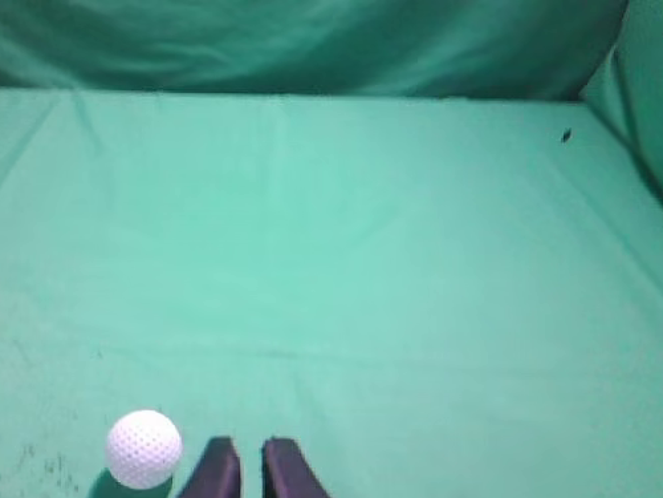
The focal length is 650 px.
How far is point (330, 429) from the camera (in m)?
0.372
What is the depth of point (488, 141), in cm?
59.7
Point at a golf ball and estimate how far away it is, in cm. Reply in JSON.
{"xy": [143, 449], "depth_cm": 32.6}
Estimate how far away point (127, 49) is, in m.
0.694
